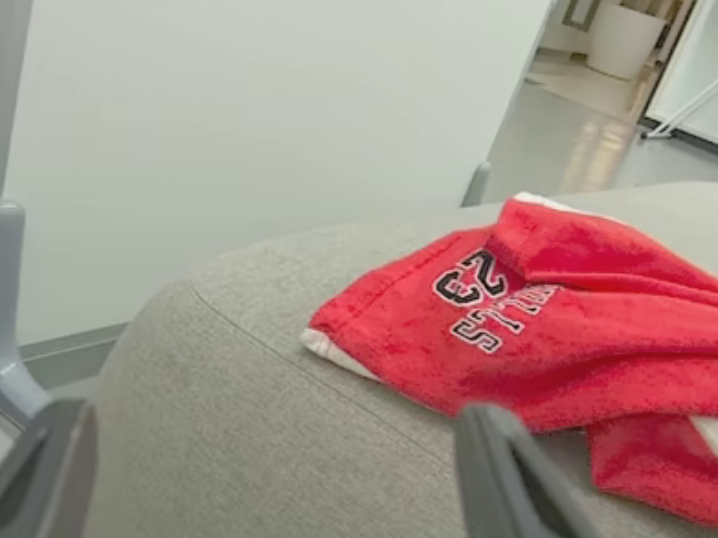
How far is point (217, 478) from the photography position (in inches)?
18.15

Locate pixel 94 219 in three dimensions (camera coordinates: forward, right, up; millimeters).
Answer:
(865, -257, 50)

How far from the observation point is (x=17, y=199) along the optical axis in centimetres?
78.0

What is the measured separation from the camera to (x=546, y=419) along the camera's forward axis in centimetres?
41.3

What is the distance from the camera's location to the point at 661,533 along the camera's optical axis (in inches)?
15.67

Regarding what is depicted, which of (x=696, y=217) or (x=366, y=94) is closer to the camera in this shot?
(x=696, y=217)

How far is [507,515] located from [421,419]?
35.6 centimetres

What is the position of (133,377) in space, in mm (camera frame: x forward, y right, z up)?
(512, -131, -63)

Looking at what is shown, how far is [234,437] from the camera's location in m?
0.461

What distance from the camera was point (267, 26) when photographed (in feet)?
3.112

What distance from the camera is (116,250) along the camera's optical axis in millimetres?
909

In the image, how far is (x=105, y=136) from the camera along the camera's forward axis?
832mm

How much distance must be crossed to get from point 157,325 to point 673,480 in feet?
0.933

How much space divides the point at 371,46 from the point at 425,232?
536 millimetres

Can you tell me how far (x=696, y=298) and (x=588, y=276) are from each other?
0.161ft

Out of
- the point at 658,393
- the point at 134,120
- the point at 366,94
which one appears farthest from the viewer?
the point at 366,94

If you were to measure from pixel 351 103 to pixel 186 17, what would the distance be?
321mm

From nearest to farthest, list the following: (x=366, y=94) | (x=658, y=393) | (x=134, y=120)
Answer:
1. (x=658, y=393)
2. (x=134, y=120)
3. (x=366, y=94)

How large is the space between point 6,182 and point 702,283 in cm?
56.5

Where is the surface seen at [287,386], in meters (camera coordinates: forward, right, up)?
(0.461, -0.036, -0.061)

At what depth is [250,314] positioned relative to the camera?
19.56 inches
